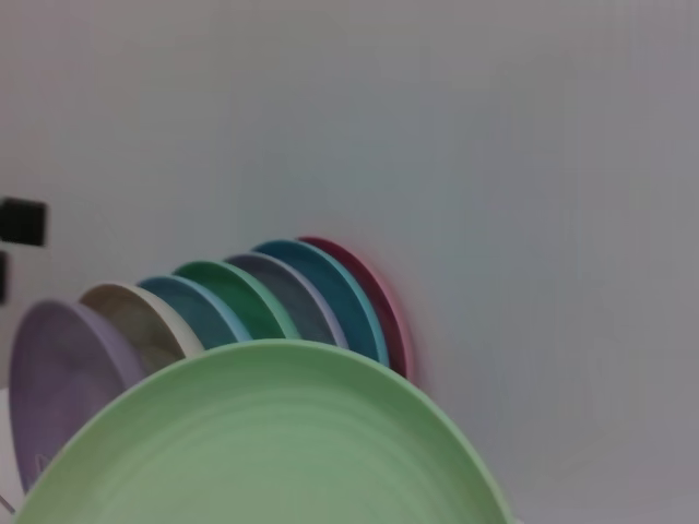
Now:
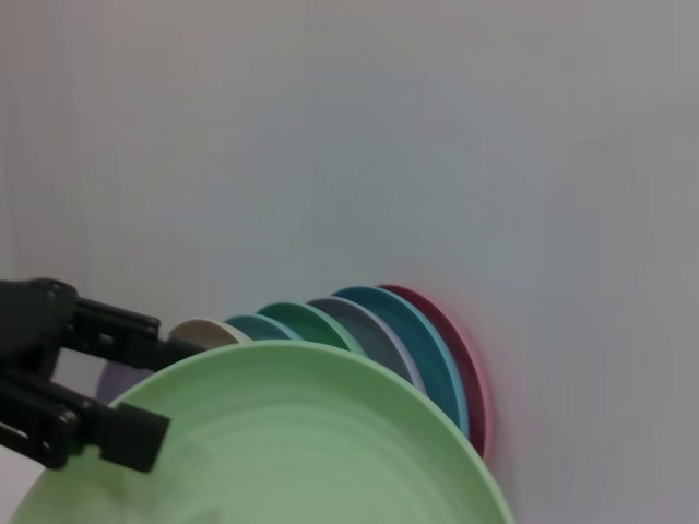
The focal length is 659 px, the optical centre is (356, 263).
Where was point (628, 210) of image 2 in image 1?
[531, 155]
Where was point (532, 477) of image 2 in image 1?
[453, 416]
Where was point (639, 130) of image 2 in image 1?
[539, 75]
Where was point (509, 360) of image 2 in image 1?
[427, 307]
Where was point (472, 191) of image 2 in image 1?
[384, 142]
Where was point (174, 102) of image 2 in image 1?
[77, 57]
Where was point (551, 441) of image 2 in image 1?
[468, 381]
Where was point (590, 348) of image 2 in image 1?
[501, 291]
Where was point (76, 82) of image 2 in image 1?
out of view
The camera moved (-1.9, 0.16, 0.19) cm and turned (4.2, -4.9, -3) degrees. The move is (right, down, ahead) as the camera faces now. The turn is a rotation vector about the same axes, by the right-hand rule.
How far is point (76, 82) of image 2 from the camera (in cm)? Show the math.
In image 1: out of view, so can't triangulate
Estimated depth: about 81.9 cm
